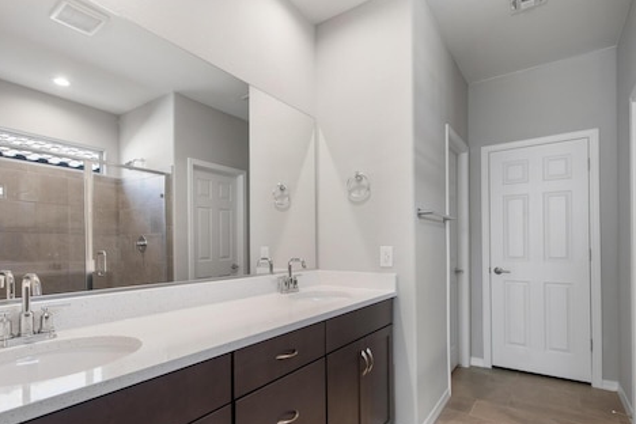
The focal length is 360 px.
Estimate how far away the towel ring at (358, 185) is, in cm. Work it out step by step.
Endpoints: (358, 171), (358, 204)
Real size: about 21.3 cm
Apparent size = 204 - 171 = 33 px
Depth = focal length * real size / apparent size = 360 * 21.3 / 33 = 232.4 cm
